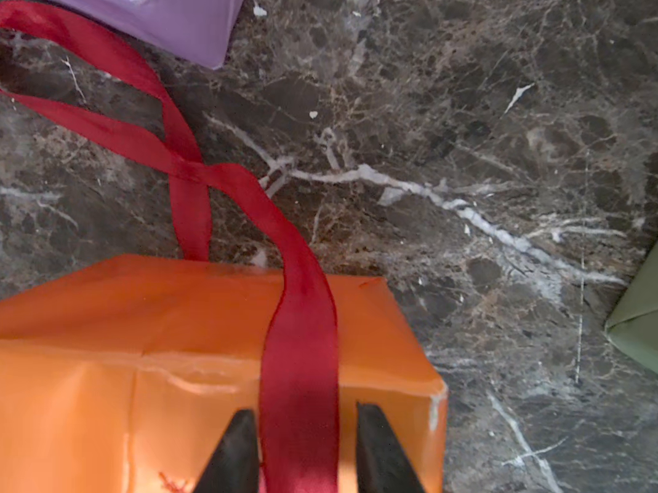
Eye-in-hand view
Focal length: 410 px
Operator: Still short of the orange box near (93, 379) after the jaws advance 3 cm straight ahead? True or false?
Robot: False.
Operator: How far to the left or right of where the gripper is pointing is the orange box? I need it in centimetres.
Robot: Looks like 5.5 cm to the left.
